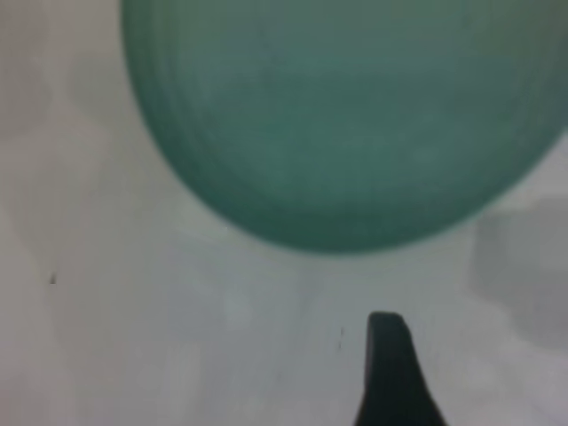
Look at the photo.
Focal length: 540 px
Input: What's the depth to point column 286, row 170? Answer in mm. No need to be exact. Don't use digits.
Output: two hundred forty-six millimetres
Input: How far does point column 270, row 310 lie from the point of view of this shot? Answer in mm. No need to be exact. Don't use digits.
Output: two hundred sixty-four millimetres
Input: I want to know how far point column 398, row 218 is from the camera. Answer in mm. No need to be exact. Don't use digits.
Output: two hundred twenty-four millimetres
Input: Looking at this photo, what's the depth of point column 344, row 280? Answer in mm. No need to be exact. Don't use digits.
Output: two hundred forty-four millimetres
Input: What is the distance between the camera and point column 202, row 56? Answer in mm. No need to be exact. Don't use digits.
Output: two hundred fifty-nine millimetres
